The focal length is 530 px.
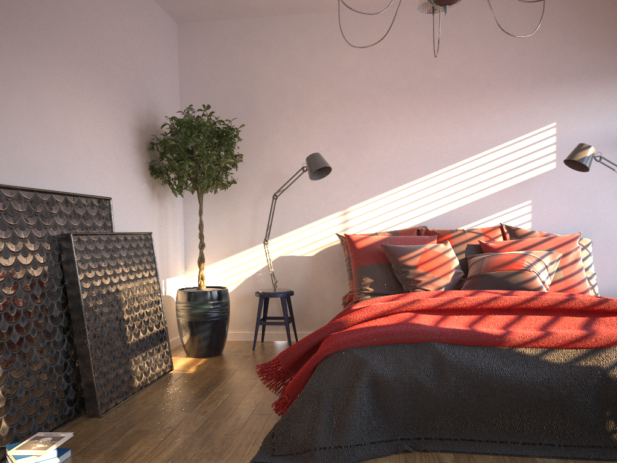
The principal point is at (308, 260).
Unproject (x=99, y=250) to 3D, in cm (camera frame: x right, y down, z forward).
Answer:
(-124, -6, 315)

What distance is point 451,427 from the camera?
7.95ft

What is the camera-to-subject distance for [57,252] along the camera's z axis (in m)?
2.87

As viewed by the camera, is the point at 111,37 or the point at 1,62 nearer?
the point at 1,62

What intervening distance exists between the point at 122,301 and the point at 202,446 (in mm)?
1241

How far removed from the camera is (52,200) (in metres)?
2.86

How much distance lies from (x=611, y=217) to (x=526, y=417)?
2816 millimetres

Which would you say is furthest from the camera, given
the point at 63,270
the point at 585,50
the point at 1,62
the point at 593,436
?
the point at 585,50

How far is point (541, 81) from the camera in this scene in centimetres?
446

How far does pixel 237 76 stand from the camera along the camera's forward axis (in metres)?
4.82

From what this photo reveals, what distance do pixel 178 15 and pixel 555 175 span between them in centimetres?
353

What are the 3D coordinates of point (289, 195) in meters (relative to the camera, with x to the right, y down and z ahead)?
(-0.17, -0.59, 4.81)

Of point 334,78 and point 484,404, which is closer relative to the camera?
point 484,404

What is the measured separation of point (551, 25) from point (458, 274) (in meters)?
2.31

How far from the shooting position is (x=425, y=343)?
2.51m

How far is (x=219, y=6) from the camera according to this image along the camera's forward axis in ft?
14.8

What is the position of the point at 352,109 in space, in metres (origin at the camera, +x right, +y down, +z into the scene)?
(0.38, -1.33, 4.69)

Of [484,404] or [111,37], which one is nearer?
[484,404]

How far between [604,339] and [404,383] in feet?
3.03

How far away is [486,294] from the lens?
3013mm

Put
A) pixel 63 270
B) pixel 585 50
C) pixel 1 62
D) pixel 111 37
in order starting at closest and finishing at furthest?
pixel 1 62 < pixel 63 270 < pixel 111 37 < pixel 585 50

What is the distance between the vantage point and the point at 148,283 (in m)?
3.74

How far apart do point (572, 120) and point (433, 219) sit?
54.6 inches
